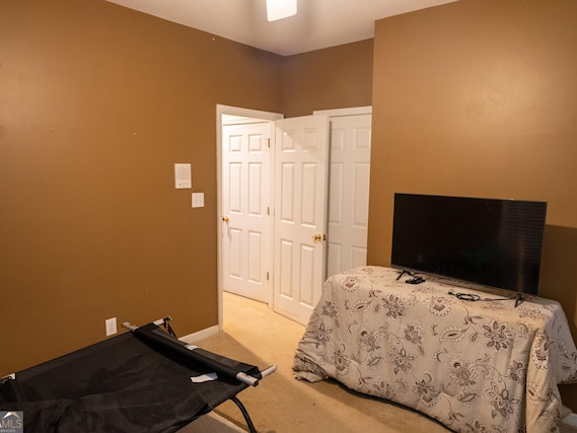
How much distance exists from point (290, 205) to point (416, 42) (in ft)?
5.89

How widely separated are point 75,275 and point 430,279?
2.42m

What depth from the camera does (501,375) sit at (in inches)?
84.0

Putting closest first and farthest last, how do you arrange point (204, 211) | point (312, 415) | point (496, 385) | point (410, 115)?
point (496, 385) < point (312, 415) < point (410, 115) < point (204, 211)

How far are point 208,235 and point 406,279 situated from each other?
1.73 metres

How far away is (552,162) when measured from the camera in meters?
2.43

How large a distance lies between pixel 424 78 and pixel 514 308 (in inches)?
64.8

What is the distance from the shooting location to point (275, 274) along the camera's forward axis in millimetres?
4213

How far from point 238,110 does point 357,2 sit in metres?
1.40

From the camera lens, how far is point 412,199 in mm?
2764

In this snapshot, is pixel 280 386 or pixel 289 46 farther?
pixel 289 46

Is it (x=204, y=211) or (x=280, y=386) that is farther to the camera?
(x=204, y=211)

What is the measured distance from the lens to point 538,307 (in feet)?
7.39

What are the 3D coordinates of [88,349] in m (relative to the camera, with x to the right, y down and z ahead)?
(-1.14, 0.76, 2.29)

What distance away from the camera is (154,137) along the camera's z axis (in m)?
3.08

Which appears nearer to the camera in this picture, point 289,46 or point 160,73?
point 160,73

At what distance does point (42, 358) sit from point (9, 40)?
1.97 meters

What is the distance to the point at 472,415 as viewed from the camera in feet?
7.33

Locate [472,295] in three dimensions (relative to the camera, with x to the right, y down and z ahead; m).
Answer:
(1.11, 0.48, 2.45)

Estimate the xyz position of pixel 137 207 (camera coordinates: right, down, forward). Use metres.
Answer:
(-1.14, -0.07, 3.02)

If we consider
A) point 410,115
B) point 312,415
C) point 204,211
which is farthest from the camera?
point 204,211

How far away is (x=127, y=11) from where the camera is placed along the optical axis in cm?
284

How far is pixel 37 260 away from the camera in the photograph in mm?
2527
